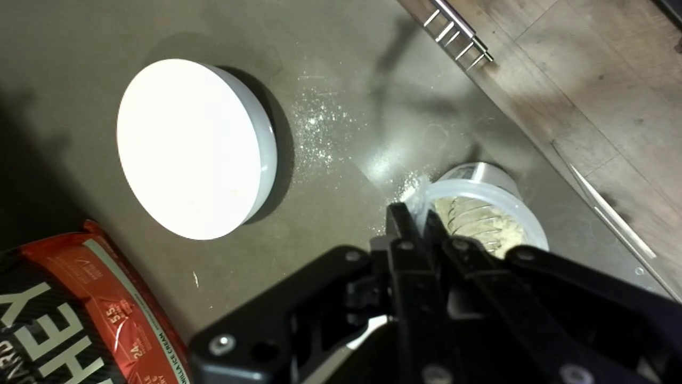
[INFO] the surface at x=128, y=314 minus the surface at x=282, y=68 depth: 101 millimeters
[INFO] the surface at x=126, y=137 camera depth: 380 millimeters
[INFO] the surface at x=582, y=365 depth (from camera): 70 millimeters
[INFO] deeper object, the surface at x=210, y=168 vs the surface at x=355, y=363: the surface at x=210, y=168
[INFO] the surface at x=51, y=79 depth (from camera): 497 millimeters
[INFO] the surface at x=582, y=365 → the surface at x=126, y=137 length: 409 millimeters
[INFO] 3D distance between the surface at x=282, y=68 and the surface at x=355, y=363: 333 millimeters
